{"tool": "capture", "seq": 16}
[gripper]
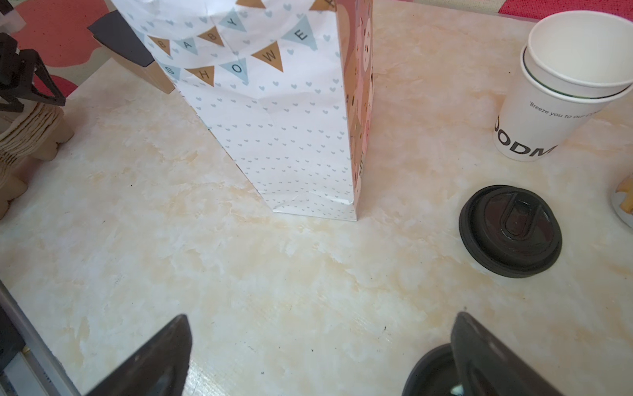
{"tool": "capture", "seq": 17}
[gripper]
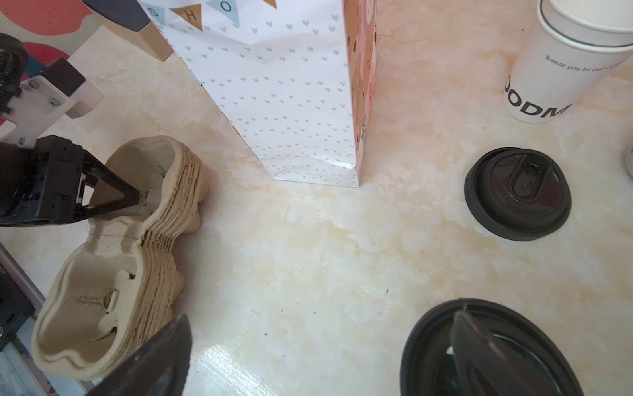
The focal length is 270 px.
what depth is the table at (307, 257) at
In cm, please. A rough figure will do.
I'd say 30 cm.
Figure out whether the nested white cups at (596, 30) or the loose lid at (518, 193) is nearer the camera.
Pretty sure it's the nested white cups.
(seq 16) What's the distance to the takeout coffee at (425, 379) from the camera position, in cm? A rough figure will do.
Roughly 16 cm.
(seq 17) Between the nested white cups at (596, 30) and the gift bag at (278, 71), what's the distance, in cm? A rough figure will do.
Just about 24 cm.
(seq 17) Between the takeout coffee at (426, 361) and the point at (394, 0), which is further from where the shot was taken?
The point at (394, 0), it's more distant.
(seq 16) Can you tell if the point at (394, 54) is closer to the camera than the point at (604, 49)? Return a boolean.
false
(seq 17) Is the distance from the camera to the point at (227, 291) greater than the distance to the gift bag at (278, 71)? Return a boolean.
true
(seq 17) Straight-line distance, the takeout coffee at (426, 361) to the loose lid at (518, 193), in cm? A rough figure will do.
Roughly 19 cm.
